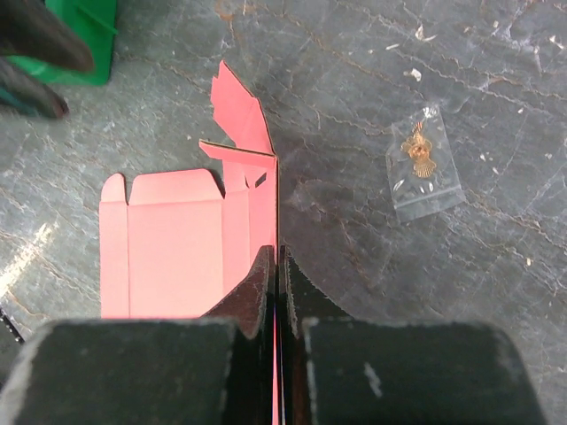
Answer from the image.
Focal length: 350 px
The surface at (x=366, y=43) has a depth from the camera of 21.8 cm.
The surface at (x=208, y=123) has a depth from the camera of 24.3 cm.
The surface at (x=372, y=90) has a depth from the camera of 21.8 cm.
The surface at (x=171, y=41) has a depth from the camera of 24.8 cm.
